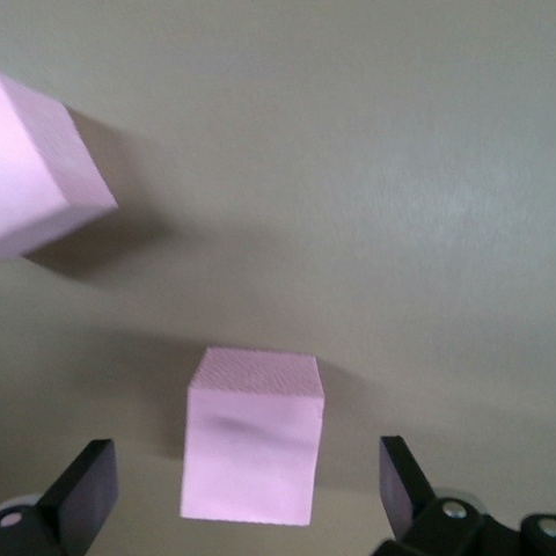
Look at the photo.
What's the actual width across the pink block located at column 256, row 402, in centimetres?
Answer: Just about 5.9 cm.
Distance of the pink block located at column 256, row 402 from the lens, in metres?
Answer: It's about 0.196 m away.
